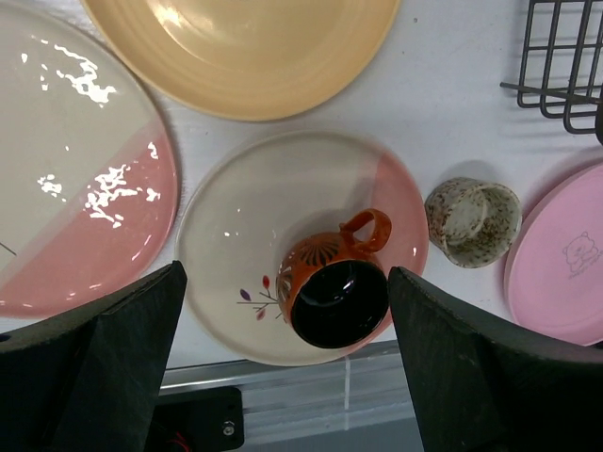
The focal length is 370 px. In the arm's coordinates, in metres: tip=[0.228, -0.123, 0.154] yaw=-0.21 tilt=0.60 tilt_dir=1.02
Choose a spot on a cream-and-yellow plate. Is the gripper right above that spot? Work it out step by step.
Cream-and-yellow plate: pixel (252, 60)
Going straight down, the gripper lands at: (252, 193)
Error right in the image: about 0.003 m
Error up in the image: about 0.094 m
Image right, in the arm's axes = (cos(yaw), sin(yaw)) = (cos(-0.21), sin(-0.21)) = (0.978, -0.208)
Image up, in the arm's axes = (-sin(yaw), cos(yaw)) = (0.208, 0.978)
Move = error right * image right + error up * image up = 0.003 * (0.978, -0.208) + 0.094 * (0.208, 0.978) = (0.022, 0.091) m
Goal = tip + move = (0.228, -0.123) + (0.022, 0.091) = (0.250, -0.032) m
Distance to move = sqrt(0.022^2 + 0.091^2) = 0.094 m
Lined up (within 0.02 m)? 0.094 >= 0.02, so no
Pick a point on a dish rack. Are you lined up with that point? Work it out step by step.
Dish rack: pixel (566, 56)
Going straight down, the gripper lands at: (252, 193)
Error right in the image: about 0.256 m
Error up in the image: about 0.107 m
Image right, in the arm's axes = (cos(yaw), sin(yaw)) = (cos(-0.21), sin(-0.21)) = (0.978, -0.208)
Image up, in the arm's axes = (-sin(yaw), cos(yaw)) = (0.208, 0.978)
Move = error right * image right + error up * image up = 0.256 * (0.978, -0.208) + 0.107 * (0.208, 0.978) = (0.273, 0.051) m
Goal = tip + move = (0.228, -0.123) + (0.273, 0.051) = (0.501, -0.072) m
Distance to move = sqrt(0.273^2 + 0.051^2) = 0.278 m
Lined up (within 0.02 m)? 0.278 >= 0.02, so no
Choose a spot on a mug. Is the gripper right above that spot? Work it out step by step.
Mug: pixel (332, 280)
Going straight down, the gripper lands at: (252, 193)
Error right in the image: about 0.060 m
Error up in the image: about -0.068 m
Image right, in the arm's axes = (cos(yaw), sin(yaw)) = (cos(-0.21), sin(-0.21)) = (0.978, -0.208)
Image up, in the arm's axes = (-sin(yaw), cos(yaw)) = (0.208, 0.978)
Move = error right * image right + error up * image up = 0.060 * (0.978, -0.208) + (-0.068) * (0.208, 0.978) = (0.045, -0.079) m
Goal = tip + move = (0.228, -0.123) + (0.045, -0.079) = (0.273, -0.202) m
Distance to move = sqrt(0.045^2 + (-0.079)^2) = 0.091 m
Lined up (within 0.02 m)? 0.091 >= 0.02, so no
